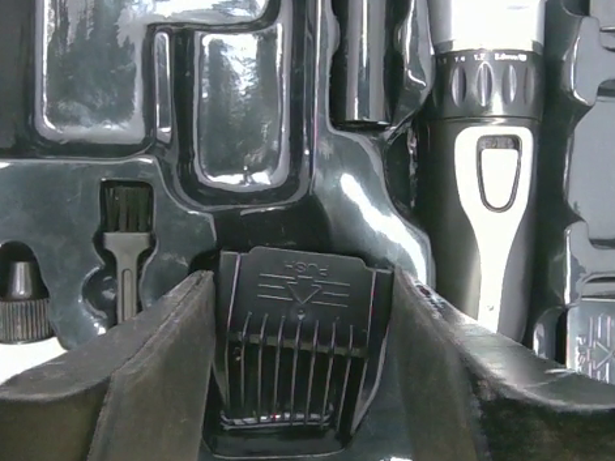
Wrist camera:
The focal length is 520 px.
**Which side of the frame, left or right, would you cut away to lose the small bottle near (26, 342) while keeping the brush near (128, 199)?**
left

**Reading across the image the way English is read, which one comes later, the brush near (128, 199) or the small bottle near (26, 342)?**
the brush

